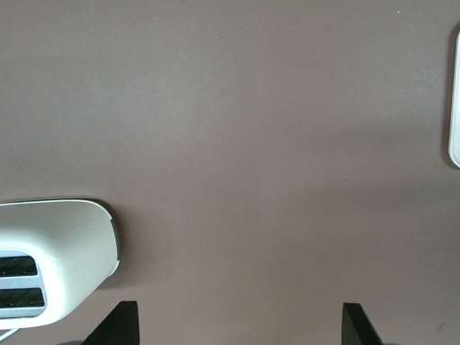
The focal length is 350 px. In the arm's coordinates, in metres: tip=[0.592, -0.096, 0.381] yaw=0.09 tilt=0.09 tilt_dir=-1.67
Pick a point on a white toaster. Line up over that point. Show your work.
White toaster: pixel (46, 261)
Going straight down, the gripper lands at: (259, 188)
Offset right in the image ≈ -0.248 m
Offset up in the image ≈ -0.055 m
Image right, in the arm's axes = (cos(yaw), sin(yaw)) = (cos(0.09), sin(0.09)) = (0.996, 0.090)
Image up, in the arm's axes = (-sin(yaw), cos(yaw)) = (-0.090, 0.996)
Move = offset right · image right + offset up · image up = -0.248 · (0.996, 0.090) + (-0.055) · (-0.090, 0.996) = (-0.242, -0.077) m
New position = tip + move = (0.592, -0.096) + (-0.242, -0.077) = (0.350, -0.173) m
Length of the move = √((-0.242)² + (-0.077)²) = 0.254 m
Lined up to begin with (within 0.02 m)? 0.254 ≥ 0.02, so no
